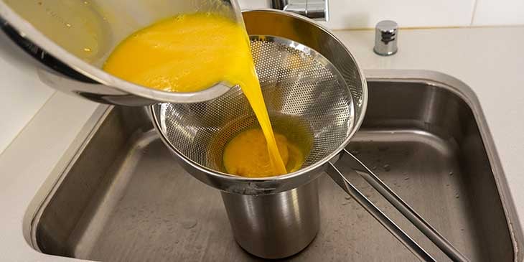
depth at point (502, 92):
0.824 meters
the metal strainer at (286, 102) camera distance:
0.828 meters
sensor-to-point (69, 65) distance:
0.546 meters
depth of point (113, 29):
0.725 meters
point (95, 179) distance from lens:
0.886 meters
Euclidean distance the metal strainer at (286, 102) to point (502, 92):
0.241 meters
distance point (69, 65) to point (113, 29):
0.187 meters
